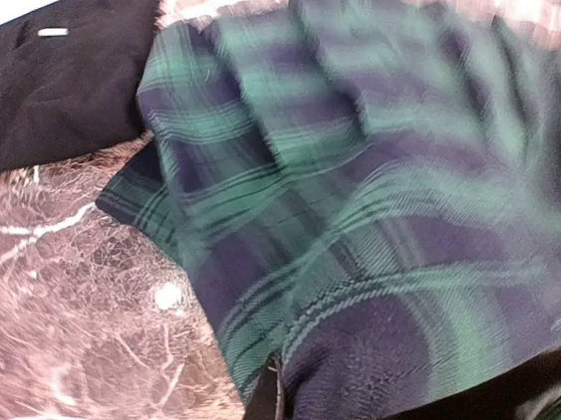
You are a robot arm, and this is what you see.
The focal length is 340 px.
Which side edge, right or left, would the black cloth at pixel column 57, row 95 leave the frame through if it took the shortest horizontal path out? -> left
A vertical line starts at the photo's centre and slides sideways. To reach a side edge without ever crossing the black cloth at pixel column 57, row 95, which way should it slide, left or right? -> right
